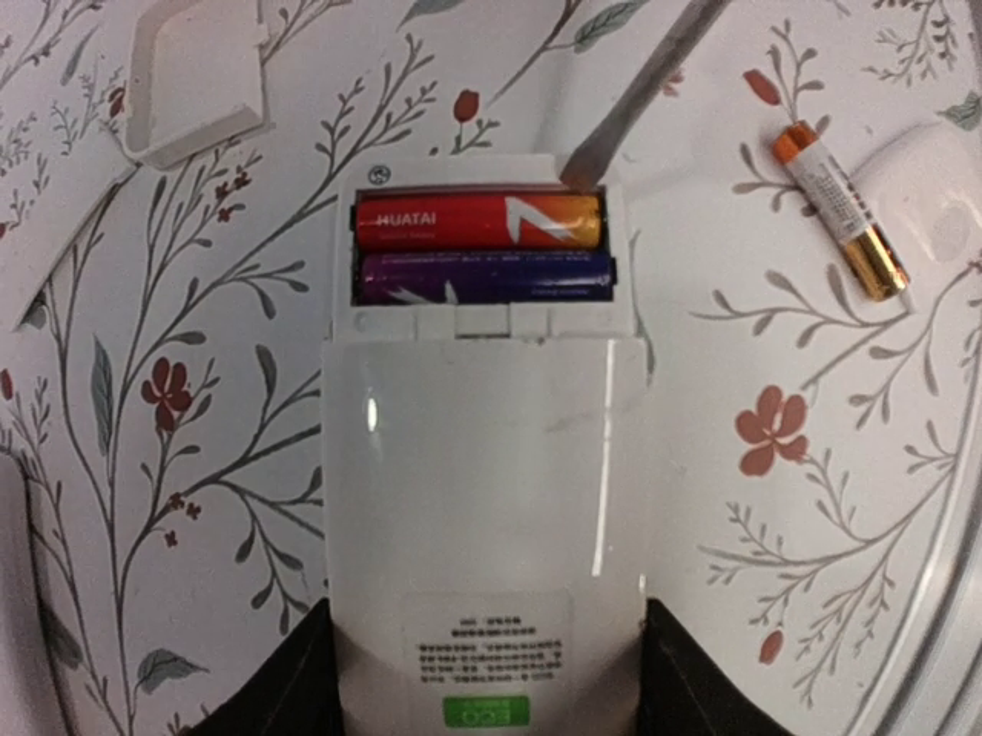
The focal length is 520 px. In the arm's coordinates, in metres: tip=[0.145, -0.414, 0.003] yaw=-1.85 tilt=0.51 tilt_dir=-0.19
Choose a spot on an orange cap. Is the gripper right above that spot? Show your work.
Orange cap: pixel (794, 141)
Where the gripper would land: (488, 626)
Gap right in the image ~ 0.066 m
Gap up in the image ~ 0.098 m
Image right, in the arm's axes = (cos(yaw), sin(yaw)) = (cos(-1.85), sin(-1.85)) = (-0.276, -0.961)
Image up, in the arm's axes = (-sin(yaw), cos(yaw)) = (0.961, -0.276)
Move = gap right * image right + gap up * image up = 0.066 * (-0.276, -0.961) + 0.098 * (0.961, -0.276) = (0.076, -0.090) m
Target = tip + move = (0.145, -0.414) + (0.076, -0.090) = (0.221, -0.504) m
Distance to move = sqrt(0.076**2 + (-0.090)**2) = 0.118 m
Lined up (within 0.02 m)? 0.118 >= 0.02, so no
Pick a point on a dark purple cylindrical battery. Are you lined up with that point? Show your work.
Dark purple cylindrical battery: pixel (488, 275)
Where the gripper would land: (488, 626)
Gap right in the image ~ 0.001 m
Gap up in the image ~ 0.066 m
Image right, in the arm's axes = (cos(yaw), sin(yaw)) = (cos(-1.85), sin(-1.85)) = (-0.276, -0.961)
Image up, in the arm's axes = (-sin(yaw), cos(yaw)) = (0.961, -0.276)
Move = gap right * image right + gap up * image up = 0.001 * (-0.276, -0.961) + 0.066 * (0.961, -0.276) = (0.063, -0.019) m
Target = tip + move = (0.145, -0.414) + (0.063, -0.019) = (0.208, -0.433) m
Distance to move = sqrt(0.063**2 + (-0.019)**2) = 0.066 m
Lined up (within 0.02 m)? 0.066 >= 0.02, so no
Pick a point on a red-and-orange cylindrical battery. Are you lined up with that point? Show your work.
Red-and-orange cylindrical battery: pixel (479, 220)
Where the gripper would land: (488, 626)
Gap right in the image ~ -0.001 m
Gap up in the image ~ 0.075 m
Image right, in the arm's axes = (cos(yaw), sin(yaw)) = (cos(-1.85), sin(-1.85)) = (-0.276, -0.961)
Image up, in the arm's axes = (-sin(yaw), cos(yaw)) = (0.961, -0.276)
Move = gap right * image right + gap up * image up = -0.001 * (-0.276, -0.961) + 0.075 * (0.961, -0.276) = (0.072, -0.020) m
Target = tip + move = (0.145, -0.414) + (0.072, -0.020) = (0.217, -0.434) m
Distance to move = sqrt(0.072**2 + (-0.020)**2) = 0.075 m
Lined up (within 0.02 m)? 0.075 >= 0.02, so no
